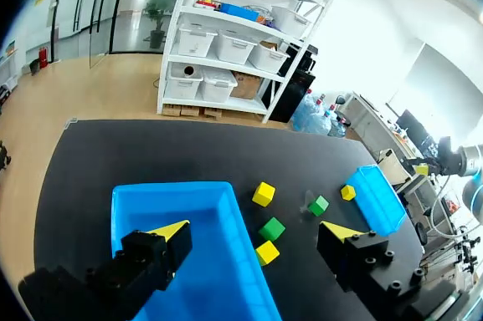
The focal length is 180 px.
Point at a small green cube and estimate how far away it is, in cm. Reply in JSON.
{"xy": [319, 206], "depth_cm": 35.3}
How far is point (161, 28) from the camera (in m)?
1.864
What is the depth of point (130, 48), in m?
1.865
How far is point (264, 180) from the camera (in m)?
0.382
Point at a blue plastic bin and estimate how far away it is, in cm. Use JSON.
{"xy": [378, 202], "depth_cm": 38.7}
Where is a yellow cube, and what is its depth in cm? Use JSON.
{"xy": [264, 196], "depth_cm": 31.7}
